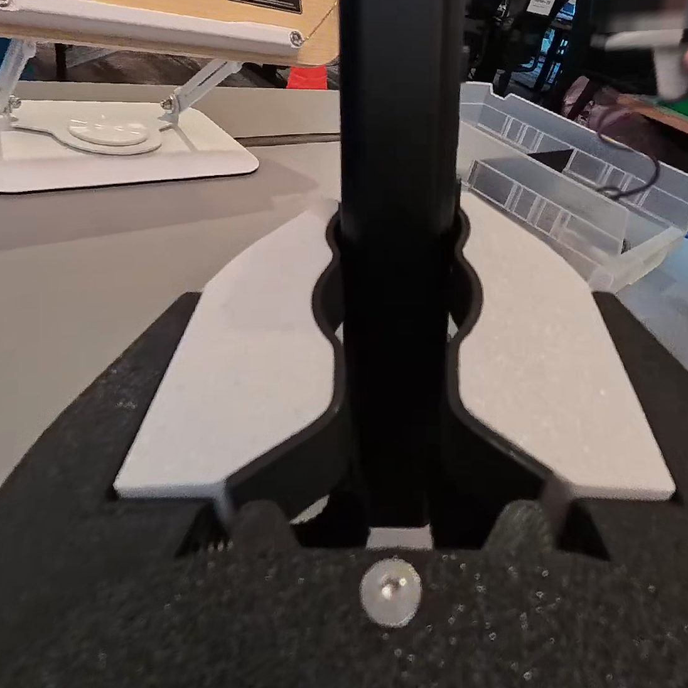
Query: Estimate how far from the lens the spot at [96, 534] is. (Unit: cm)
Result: 6.7 centimeters.
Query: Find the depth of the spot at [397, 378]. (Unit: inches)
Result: 4.6 inches.
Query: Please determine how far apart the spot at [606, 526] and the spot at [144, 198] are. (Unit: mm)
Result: 404 millimeters.
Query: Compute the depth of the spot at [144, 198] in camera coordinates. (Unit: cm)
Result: 39.4 centimeters.
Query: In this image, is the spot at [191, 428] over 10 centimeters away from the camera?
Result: No.
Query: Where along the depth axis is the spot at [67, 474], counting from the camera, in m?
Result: 0.072 meters.
